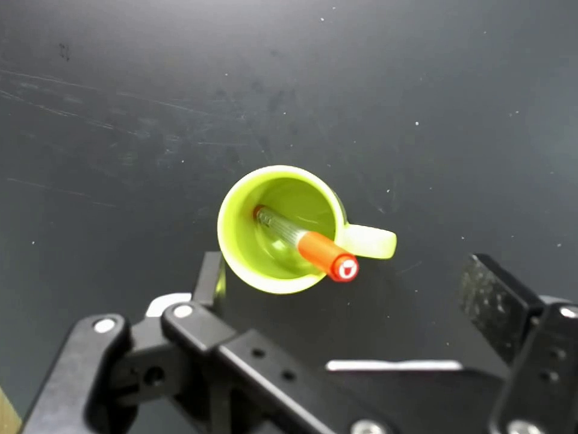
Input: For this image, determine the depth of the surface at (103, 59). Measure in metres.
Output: 0.419
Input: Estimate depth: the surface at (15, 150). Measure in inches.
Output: 17.2
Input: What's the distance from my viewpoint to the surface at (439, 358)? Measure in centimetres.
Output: 37.3
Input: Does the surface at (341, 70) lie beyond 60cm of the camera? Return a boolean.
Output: False
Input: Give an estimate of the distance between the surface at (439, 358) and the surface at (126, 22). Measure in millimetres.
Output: 414
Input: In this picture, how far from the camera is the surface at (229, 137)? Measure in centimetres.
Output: 39.9
